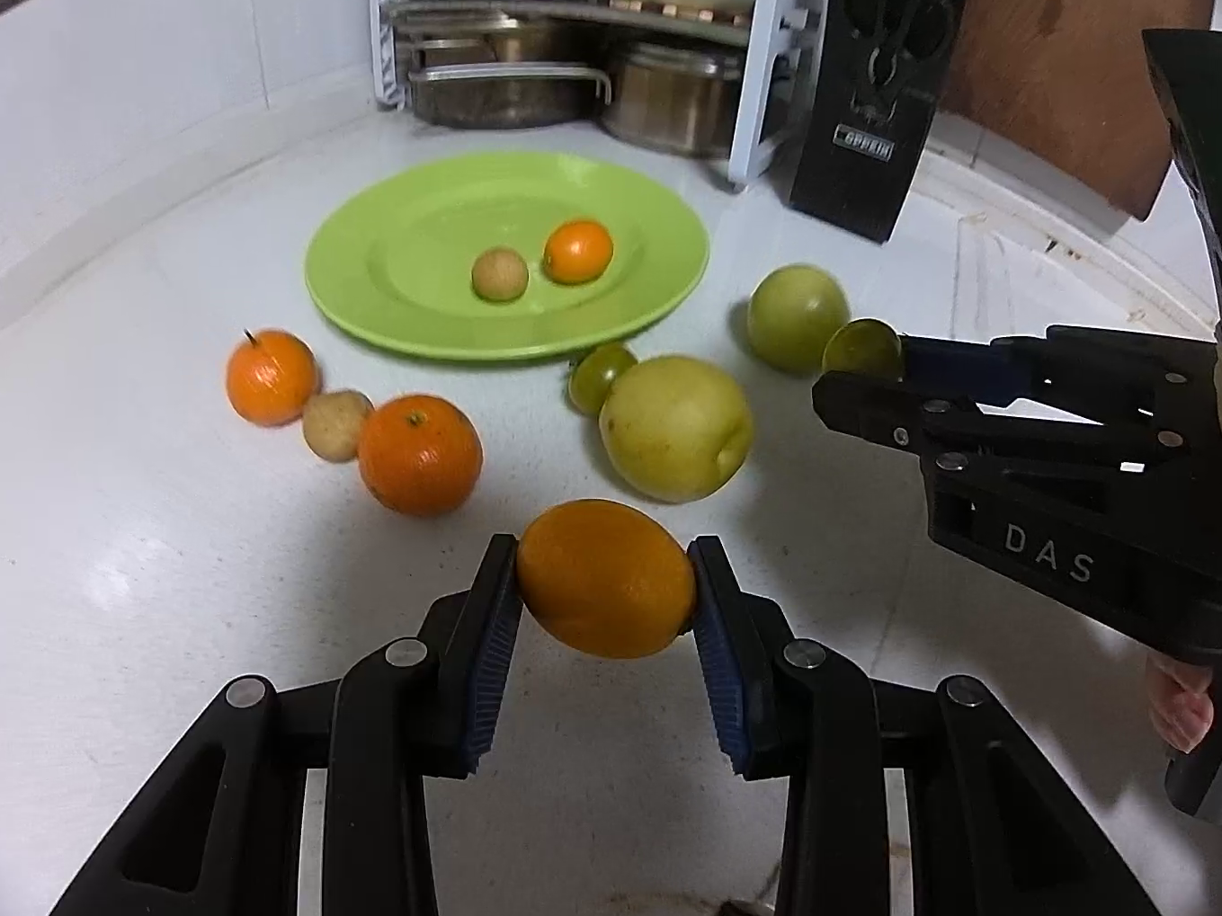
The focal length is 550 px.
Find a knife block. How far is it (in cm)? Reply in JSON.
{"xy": [870, 97], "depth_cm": 29.8}
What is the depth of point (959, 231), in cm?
40.4
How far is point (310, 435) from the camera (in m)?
0.182
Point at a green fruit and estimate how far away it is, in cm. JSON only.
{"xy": [860, 348], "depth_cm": 15.9}
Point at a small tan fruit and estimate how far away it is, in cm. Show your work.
Position in the image: (498, 275)
Edge pixels: (471, 275), (529, 275)
Span in pixels = 529 - 471 = 58 px
Real span ≈ 2.7 cm
Distance = focal length * real span / span in pixels = 550 * 2.7 / 58 = 25.6 cm
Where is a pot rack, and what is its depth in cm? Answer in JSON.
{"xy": [566, 11], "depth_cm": 33.8}
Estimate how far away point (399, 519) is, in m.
0.182
